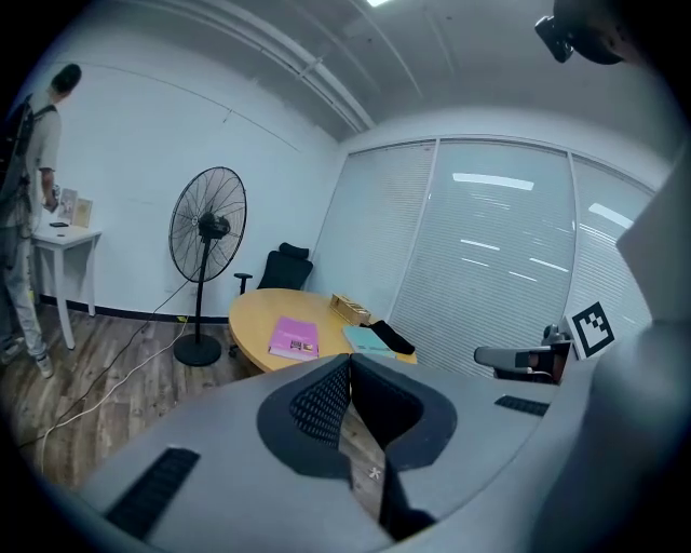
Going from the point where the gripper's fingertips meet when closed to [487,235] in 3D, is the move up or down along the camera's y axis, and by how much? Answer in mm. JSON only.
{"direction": "up", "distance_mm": 306}

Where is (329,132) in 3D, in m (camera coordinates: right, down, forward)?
(-0.221, -1.843, 1.688)

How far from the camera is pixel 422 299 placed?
3.449 feet

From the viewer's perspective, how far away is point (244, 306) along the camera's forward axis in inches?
26.28

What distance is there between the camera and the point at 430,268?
3.444ft

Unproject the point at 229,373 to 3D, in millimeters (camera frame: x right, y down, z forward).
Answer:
(-895, 743, 974)

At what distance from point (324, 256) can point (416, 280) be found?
0.977 metres

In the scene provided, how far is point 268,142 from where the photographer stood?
50.17 inches

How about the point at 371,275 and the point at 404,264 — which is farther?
the point at 371,275

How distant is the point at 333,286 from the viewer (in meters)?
1.564

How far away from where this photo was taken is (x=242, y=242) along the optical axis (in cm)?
145.0

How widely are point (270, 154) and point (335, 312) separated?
5.435ft

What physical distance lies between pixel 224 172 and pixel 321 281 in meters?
1.249

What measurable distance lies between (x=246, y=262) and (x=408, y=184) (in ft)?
5.626

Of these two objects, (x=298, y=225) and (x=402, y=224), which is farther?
(x=298, y=225)

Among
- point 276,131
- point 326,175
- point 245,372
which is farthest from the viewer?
point 326,175

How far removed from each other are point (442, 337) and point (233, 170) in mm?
2162

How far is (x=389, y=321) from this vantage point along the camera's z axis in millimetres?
1170

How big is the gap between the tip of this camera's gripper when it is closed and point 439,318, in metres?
1.062

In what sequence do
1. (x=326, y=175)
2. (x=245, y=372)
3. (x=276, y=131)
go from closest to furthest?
(x=245, y=372), (x=276, y=131), (x=326, y=175)

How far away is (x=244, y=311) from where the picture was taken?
0.621 m

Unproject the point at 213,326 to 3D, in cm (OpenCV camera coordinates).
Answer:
(-141.1, 53.8, 139.7)

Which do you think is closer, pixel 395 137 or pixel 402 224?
pixel 402 224

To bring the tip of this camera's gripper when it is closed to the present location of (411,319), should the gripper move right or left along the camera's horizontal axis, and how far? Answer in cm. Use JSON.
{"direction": "right", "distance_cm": 44.4}

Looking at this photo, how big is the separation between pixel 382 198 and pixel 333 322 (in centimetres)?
113.7

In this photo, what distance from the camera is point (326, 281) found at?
5.335 feet

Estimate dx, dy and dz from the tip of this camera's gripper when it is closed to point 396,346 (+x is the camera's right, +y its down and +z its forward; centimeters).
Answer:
(24.1, 30.0, 65.2)
